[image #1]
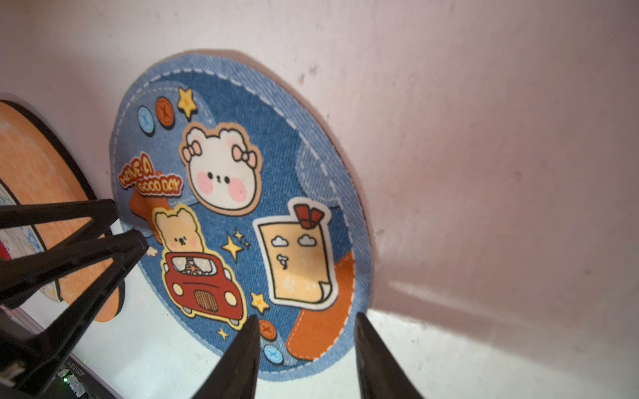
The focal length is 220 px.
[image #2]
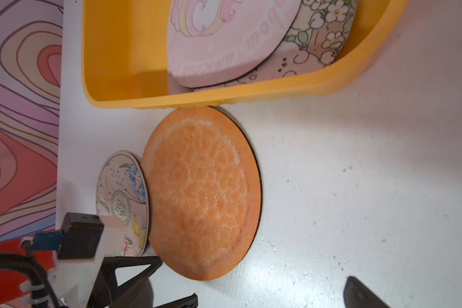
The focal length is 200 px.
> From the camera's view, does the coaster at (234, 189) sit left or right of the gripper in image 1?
Left
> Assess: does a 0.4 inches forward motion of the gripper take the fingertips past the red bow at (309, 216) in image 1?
No
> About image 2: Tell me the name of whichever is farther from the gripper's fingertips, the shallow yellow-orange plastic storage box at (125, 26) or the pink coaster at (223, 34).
The shallow yellow-orange plastic storage box
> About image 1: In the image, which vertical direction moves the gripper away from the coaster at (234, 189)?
Down
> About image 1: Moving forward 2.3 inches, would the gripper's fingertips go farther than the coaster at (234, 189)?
Yes
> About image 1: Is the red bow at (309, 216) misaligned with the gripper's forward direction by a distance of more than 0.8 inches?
Yes
